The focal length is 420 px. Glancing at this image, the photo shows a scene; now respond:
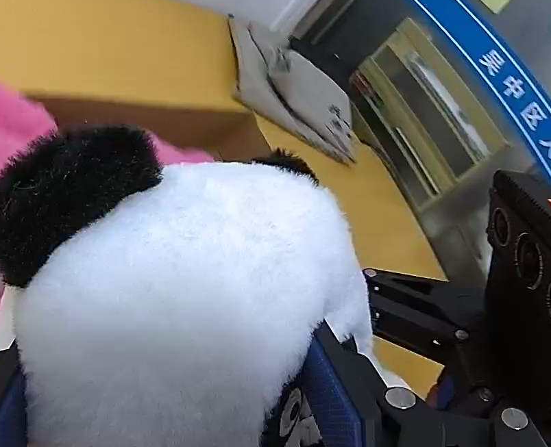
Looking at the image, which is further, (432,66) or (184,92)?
(432,66)

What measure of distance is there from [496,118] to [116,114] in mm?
838

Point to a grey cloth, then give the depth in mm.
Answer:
[290,86], 829 mm

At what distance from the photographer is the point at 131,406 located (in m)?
0.09

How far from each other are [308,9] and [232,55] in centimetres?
33.8

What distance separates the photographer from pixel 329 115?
0.89 meters

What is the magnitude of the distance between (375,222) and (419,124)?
1.061 feet

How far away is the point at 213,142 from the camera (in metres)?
0.59

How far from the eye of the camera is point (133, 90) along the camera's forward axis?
23.38 inches

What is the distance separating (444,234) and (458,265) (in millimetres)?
85

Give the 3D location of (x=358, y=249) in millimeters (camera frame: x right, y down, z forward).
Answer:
(151, 47, 760)

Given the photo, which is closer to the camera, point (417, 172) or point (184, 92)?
point (184, 92)

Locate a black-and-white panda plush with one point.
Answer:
(181,346)

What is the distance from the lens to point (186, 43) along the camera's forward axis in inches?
30.52

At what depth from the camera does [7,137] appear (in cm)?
26.7

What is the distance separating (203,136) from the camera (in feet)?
1.85

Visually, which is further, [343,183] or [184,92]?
[343,183]

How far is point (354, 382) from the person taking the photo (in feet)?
0.29

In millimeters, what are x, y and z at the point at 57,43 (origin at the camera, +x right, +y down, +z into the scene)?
(-319, -276, 536)
